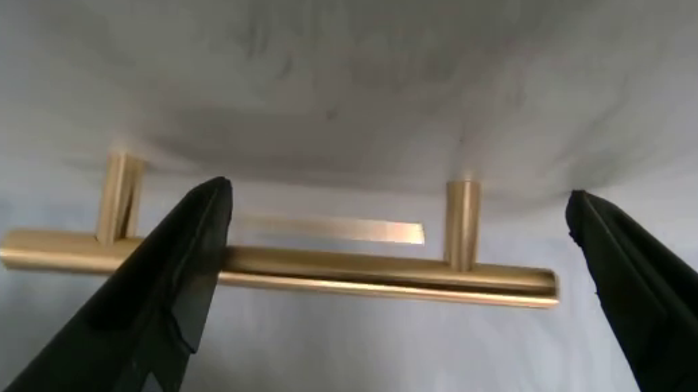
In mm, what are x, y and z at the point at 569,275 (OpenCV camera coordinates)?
(272, 98, 524)

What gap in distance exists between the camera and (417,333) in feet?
1.726

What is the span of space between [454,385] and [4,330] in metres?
0.521

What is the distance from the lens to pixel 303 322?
534 millimetres

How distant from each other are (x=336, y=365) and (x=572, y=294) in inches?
12.01

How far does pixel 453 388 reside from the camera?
20.54 inches

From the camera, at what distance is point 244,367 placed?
0.528 meters

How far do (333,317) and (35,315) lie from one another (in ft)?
1.096

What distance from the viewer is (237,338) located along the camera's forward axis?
53.3 centimetres

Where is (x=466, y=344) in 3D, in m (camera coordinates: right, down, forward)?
(0.144, 0.181, 0.523)

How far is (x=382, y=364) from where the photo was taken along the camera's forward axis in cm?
52.5

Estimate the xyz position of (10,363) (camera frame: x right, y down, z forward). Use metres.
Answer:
(-0.379, 0.188, 0.502)

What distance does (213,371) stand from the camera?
52.9 cm

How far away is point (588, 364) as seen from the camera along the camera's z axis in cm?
51.8

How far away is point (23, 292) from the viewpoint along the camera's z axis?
50.3cm
